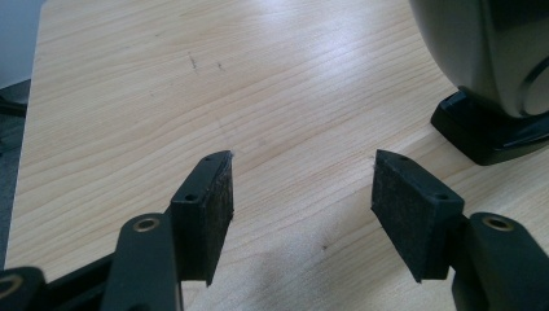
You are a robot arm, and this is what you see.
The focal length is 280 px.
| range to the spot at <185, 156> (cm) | 20 |
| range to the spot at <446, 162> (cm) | 17 |
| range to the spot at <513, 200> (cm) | 15 |
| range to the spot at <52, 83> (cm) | 27 |
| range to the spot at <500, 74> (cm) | 10 |
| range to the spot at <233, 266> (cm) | 15 |
